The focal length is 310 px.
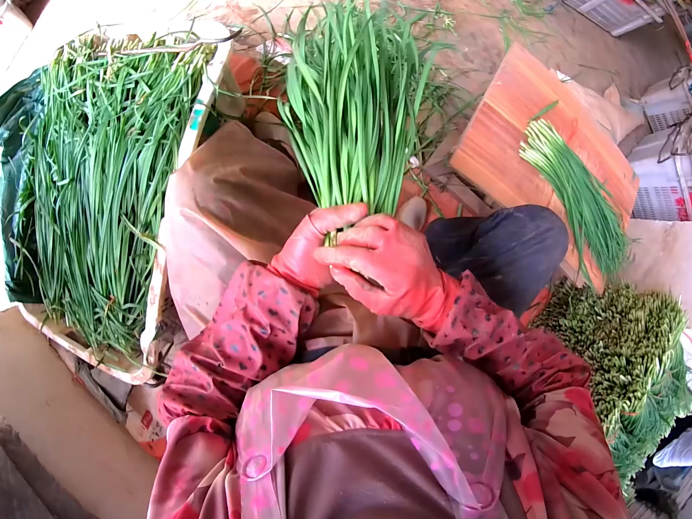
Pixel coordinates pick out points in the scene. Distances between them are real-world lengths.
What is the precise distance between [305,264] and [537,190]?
0.52 meters

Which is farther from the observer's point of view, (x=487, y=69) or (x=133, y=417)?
(x=487, y=69)

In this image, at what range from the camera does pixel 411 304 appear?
29.1 cm

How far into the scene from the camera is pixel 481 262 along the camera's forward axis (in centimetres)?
45.3

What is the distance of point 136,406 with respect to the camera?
0.62m

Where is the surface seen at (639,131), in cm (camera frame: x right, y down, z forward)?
(135.2, -59.4, 83.9)

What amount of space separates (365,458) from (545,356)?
0.26m

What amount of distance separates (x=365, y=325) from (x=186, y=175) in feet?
1.01

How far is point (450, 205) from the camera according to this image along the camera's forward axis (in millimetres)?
832

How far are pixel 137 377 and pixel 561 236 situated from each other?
790 mm

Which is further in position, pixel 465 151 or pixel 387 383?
pixel 465 151

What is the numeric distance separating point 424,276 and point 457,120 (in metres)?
0.69

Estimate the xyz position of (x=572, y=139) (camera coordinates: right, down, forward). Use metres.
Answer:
(0.533, -0.284, 0.544)

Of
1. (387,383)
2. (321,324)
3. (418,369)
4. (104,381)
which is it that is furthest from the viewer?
(104,381)

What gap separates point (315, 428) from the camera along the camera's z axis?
22.1 cm

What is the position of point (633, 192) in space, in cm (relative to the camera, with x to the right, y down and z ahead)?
(82.0, -18.9, 57.9)

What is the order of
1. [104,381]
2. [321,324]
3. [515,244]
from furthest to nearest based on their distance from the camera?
[104,381]
[515,244]
[321,324]

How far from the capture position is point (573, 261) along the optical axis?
0.58 meters

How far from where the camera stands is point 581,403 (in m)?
0.24

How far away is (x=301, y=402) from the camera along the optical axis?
0.21 m

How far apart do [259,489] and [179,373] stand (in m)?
0.20

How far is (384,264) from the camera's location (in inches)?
10.65

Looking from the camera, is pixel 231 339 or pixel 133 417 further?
pixel 133 417
